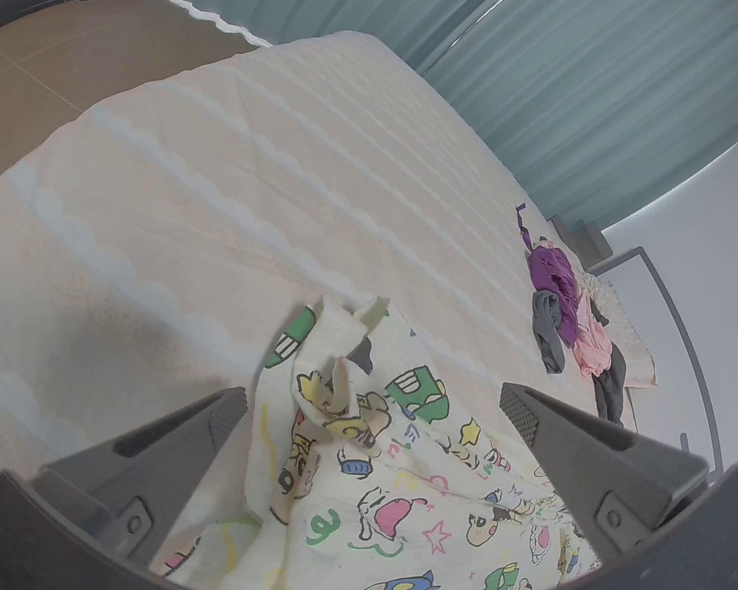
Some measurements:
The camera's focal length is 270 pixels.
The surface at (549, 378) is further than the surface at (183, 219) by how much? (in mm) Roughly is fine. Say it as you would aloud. two hundred forty-three millimetres
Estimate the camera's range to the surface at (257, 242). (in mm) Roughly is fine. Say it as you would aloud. one hundred sixty-two millimetres
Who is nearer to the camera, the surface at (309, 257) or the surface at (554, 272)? the surface at (309, 257)
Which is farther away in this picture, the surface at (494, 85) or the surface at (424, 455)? the surface at (494, 85)
